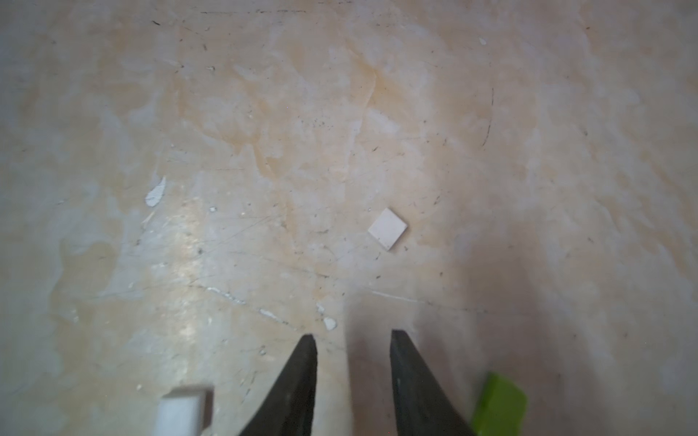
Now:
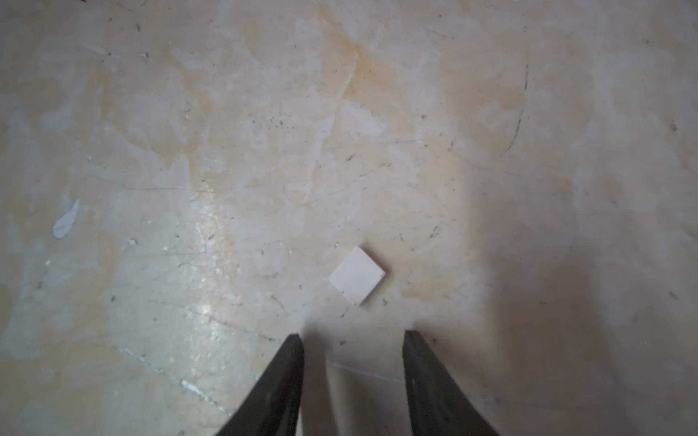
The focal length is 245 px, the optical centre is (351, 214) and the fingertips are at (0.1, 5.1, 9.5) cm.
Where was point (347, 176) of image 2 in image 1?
[373, 162]
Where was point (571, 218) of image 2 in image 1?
[526, 191]
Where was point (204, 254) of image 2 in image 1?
[271, 217]
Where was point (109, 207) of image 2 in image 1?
[192, 183]
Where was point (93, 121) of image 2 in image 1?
[173, 117]
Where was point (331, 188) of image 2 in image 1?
[362, 170]
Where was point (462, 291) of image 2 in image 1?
[458, 240]
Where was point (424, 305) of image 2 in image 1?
[433, 250]
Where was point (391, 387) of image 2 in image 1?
[413, 305]
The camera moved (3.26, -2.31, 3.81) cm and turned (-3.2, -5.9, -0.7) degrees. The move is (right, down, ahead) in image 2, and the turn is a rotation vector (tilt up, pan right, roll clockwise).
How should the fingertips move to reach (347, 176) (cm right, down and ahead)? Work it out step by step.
In image 1: (373, 162)
Lens distortion: small
Corrected for the turn = (373, 162) rotated by (3.2, 5.9, 0.7) degrees = (400, 147)
Parallax in x = 400 - 347 = 53 px
Pixels from centre = 400 - 351 = 49 px
Depth = (focal length × move right - pixels from centre × move ahead) / parallax = (245 × 3.26 - 49 × 3.81) / 53 = (798.7 - 186.69) / 53 = 612.01 / 53 = 11.5 cm
Right of the camera = (x - centre x) × depth / focal length = (347 - 351) × 11.5 / 245 = -0.2 cm
Down from the camera = (y - centre y) × depth / focal length = (176 - 214) × 11.5 / 245 = -1.8 cm
From the fingertips = (right, down, depth) - fingertips = (-0.2, -1.8, 11.5) - (0.1, 5.1, 9.5) = (-0.3, -6.9, 2.0) cm
Is that point where the fingertips would close? no
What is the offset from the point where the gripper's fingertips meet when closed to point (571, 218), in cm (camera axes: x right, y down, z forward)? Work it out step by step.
In image 1: (526, 191)
Lens distortion: small
Corrected for the turn = (526, 191) rotated by (3.2, 5.9, 0.7) degrees = (569, 177)
Parallax in y = 177 - 218 = -41 px
Pixels from centre = 177 - 214 = -37 px
Depth = (focal length × move down - pixels from centre × move ahead) / parallax = (245 × (-2.31) - (-37) × 3.81) / (-41) = (-565.95 - (-140.97)) / (-41) = -424.98 / (-41) = 10.4 cm
Right of the camera = (x - centre x) × depth / focal length = (571 - 351) × 10.4 / 245 = 9.3 cm
Down from the camera = (y - centre y) × depth / focal length = (218 - 214) × 10.4 / 245 = 0.2 cm
From the fingertips = (right, down, depth) - fingertips = (9.3, 0.2, 10.4) - (0.1, 5.1, 9.5) = (9.2, -4.9, 0.9) cm
Is that point where the fingertips would close? no
